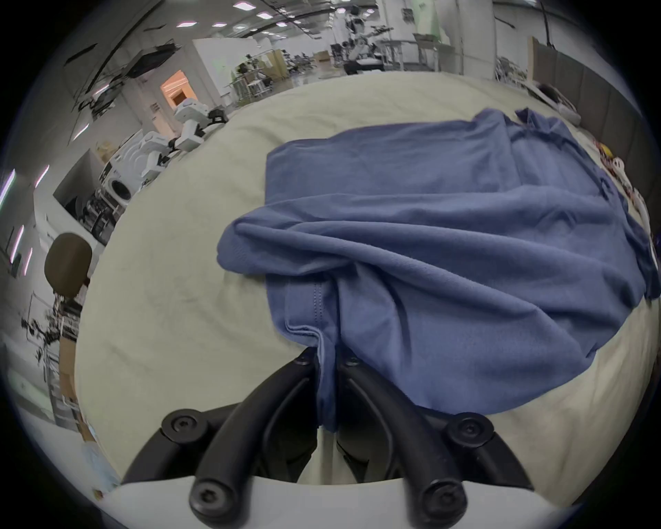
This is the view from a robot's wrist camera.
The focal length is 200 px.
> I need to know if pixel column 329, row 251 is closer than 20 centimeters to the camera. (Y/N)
Y
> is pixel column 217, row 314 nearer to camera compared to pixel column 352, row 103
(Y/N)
Y
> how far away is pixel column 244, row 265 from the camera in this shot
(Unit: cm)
Around 12.8 centimeters
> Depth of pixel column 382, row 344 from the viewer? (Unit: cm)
Around 9.2 centimeters
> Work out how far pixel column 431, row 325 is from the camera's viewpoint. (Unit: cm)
Around 9.3 centimeters
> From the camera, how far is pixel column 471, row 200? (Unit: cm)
Around 10.8 centimeters
